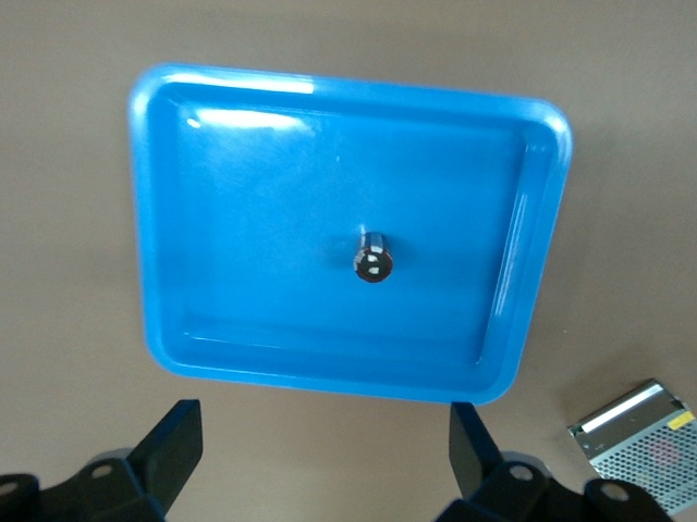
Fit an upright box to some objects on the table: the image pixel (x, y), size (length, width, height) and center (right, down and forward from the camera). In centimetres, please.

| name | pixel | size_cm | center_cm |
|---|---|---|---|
| blue plastic tray | [315, 233] | [33.1, 25.9, 3.7] | [-0.8, -1.0, 35.4] |

